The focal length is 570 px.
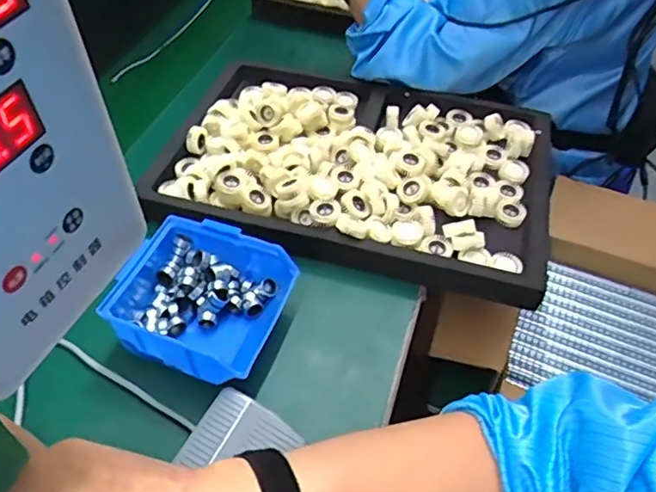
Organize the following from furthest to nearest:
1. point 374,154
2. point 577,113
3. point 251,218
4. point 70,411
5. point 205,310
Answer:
point 577,113
point 374,154
point 251,218
point 205,310
point 70,411

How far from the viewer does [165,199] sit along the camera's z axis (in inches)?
23.26

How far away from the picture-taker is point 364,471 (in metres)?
0.325

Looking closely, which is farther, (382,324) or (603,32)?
(603,32)

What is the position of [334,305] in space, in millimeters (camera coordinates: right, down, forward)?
(6, 59, 562)

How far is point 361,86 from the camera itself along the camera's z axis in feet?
2.444

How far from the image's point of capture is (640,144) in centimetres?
92.7

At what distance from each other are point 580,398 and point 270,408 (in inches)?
9.24

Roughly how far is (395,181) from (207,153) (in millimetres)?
226

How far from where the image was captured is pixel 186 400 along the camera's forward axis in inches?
18.84

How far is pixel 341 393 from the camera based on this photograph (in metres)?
0.490

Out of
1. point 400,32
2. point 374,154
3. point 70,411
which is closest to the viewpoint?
point 70,411

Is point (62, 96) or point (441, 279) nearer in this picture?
point (62, 96)

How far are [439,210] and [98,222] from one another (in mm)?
438

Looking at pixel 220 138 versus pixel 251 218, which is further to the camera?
pixel 220 138

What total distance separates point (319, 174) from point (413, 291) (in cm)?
16.5

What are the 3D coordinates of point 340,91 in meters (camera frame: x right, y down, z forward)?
(0.016, -0.204, 0.746)

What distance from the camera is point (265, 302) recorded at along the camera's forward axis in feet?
1.757

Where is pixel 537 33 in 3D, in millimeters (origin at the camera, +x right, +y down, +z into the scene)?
(263, -267, 713)

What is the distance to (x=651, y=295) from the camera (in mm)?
772

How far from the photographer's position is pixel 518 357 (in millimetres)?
707

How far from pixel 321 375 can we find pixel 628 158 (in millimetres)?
722

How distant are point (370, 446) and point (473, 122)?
1.566 feet
